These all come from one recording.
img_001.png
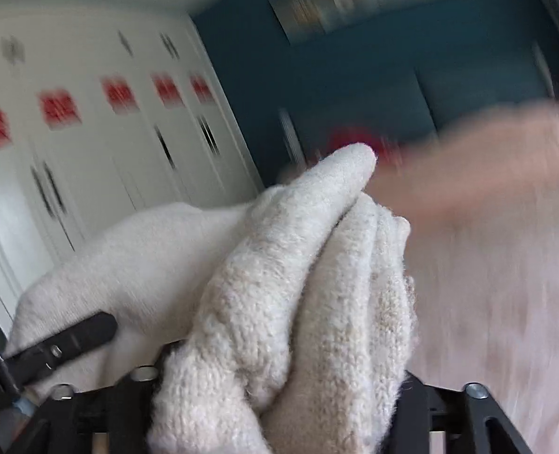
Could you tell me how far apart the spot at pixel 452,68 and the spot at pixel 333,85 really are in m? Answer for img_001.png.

0.83m.

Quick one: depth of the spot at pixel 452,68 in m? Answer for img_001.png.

1.41m.

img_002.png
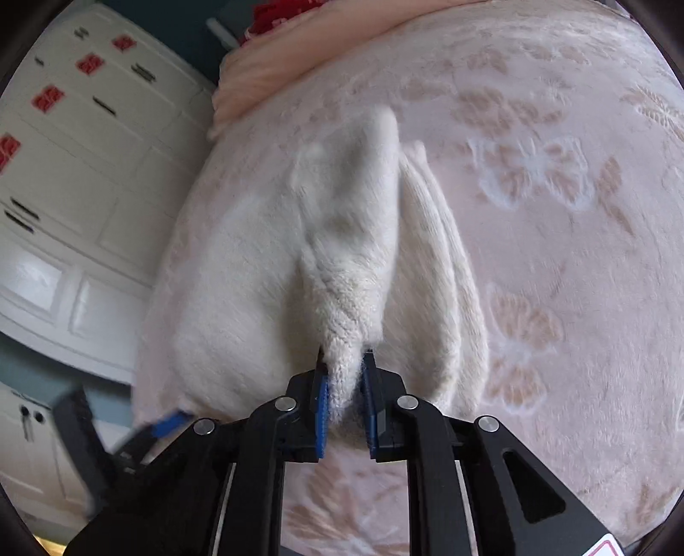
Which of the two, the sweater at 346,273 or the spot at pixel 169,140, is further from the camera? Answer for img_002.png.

The spot at pixel 169,140.

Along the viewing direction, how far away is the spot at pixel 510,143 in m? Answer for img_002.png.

0.20m.

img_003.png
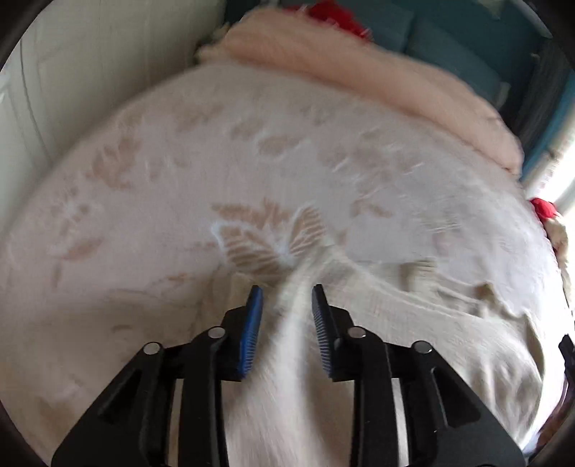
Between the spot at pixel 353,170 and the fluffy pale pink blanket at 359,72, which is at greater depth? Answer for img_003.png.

The fluffy pale pink blanket at 359,72.

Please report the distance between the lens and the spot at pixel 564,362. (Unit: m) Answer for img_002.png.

0.12m.

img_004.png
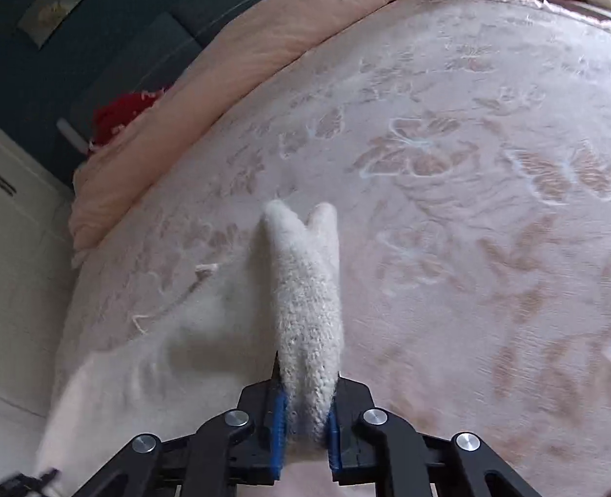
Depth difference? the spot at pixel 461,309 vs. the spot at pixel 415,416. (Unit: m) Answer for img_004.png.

0.03m.

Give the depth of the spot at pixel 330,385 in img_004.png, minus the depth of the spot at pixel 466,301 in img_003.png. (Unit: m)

-0.12m.

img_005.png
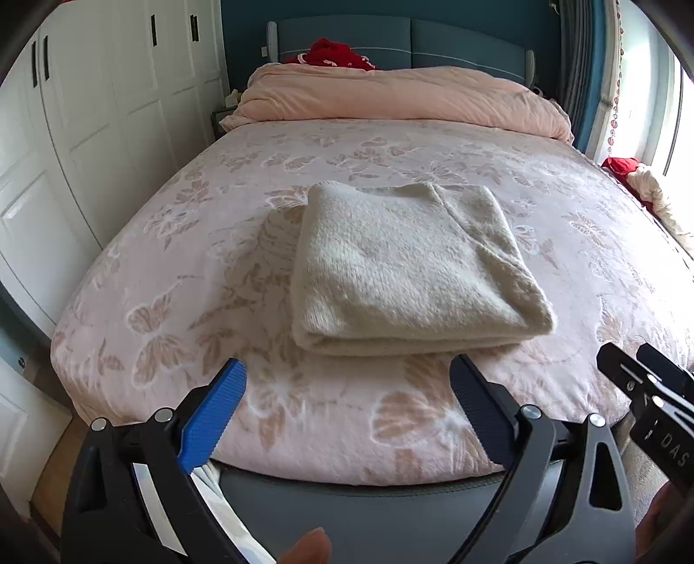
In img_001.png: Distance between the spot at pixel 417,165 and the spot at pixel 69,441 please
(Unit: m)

1.18m.

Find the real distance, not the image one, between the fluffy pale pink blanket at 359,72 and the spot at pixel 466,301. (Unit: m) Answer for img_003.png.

0.73m.

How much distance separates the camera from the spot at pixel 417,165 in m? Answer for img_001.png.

1.02m.

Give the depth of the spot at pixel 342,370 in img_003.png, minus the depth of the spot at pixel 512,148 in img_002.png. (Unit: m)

-0.13m.

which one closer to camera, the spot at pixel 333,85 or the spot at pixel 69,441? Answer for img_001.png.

The spot at pixel 69,441.

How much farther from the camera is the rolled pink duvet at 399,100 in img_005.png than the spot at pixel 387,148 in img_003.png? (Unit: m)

0.50m.

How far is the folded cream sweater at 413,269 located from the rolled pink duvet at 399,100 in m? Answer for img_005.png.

0.99m.

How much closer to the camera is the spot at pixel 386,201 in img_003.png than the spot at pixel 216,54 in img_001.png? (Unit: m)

1.80m.

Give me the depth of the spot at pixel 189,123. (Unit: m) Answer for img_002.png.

1.27m.

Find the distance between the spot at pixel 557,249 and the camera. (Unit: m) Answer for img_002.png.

0.15m.

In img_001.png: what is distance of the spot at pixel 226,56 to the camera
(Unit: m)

2.05m.

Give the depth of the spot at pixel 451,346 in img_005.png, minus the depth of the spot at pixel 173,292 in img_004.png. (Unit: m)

-0.19m.

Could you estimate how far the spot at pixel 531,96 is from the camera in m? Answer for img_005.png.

1.01m.

